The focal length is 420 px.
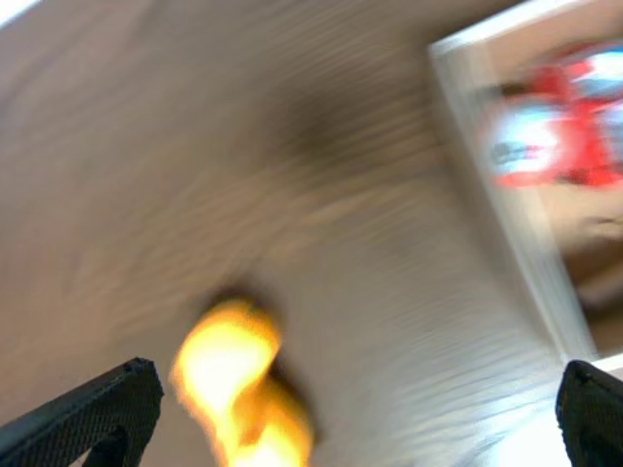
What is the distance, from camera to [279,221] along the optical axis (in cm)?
34.6

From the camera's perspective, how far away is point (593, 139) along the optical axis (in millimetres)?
240

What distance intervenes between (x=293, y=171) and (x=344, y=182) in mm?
43

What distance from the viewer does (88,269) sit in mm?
392

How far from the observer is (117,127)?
0.400 m

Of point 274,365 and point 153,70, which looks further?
point 153,70

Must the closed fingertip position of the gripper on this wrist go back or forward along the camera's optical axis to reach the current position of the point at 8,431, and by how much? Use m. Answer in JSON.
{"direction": "back", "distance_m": 0.027}

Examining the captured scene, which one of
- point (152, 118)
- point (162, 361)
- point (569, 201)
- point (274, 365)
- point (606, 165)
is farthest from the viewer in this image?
point (152, 118)

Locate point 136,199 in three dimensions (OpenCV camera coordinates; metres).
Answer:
(-0.152, -0.030, 0.386)

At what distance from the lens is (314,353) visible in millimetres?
327

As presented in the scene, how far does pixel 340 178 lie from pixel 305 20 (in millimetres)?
142

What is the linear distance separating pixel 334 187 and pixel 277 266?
7.8 centimetres

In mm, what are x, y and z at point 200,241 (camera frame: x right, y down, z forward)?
(-92, 7, 364)

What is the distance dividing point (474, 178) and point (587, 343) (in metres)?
0.140

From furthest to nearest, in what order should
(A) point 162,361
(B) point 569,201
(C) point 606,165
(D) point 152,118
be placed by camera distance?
(D) point 152,118
(A) point 162,361
(B) point 569,201
(C) point 606,165

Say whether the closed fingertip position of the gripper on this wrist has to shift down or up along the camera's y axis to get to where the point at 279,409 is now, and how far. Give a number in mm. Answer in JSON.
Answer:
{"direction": "down", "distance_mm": 83}

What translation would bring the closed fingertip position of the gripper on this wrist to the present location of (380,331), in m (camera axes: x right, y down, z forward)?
(0.044, 0.040, 0.220)

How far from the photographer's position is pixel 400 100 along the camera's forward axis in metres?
0.328

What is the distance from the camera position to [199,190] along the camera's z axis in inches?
14.55

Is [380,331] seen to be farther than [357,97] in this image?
No

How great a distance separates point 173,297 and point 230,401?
0.121 metres

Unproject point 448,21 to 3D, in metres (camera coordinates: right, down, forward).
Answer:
(0.109, -0.169, 0.324)

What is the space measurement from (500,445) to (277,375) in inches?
6.74

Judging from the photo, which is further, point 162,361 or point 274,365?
point 162,361

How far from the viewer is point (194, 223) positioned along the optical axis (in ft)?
1.205

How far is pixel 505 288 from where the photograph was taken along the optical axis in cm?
29.3

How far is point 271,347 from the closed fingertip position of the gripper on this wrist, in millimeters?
212
